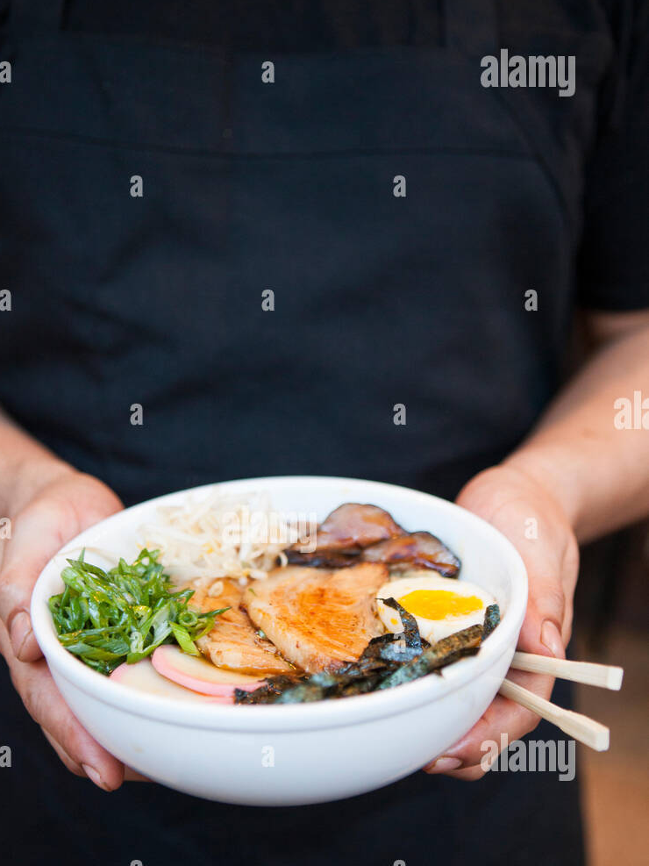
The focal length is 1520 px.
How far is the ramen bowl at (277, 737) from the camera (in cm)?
50.4
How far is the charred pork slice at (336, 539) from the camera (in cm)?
62.1
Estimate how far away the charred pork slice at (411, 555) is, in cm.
60.6
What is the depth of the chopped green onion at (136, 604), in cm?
56.3
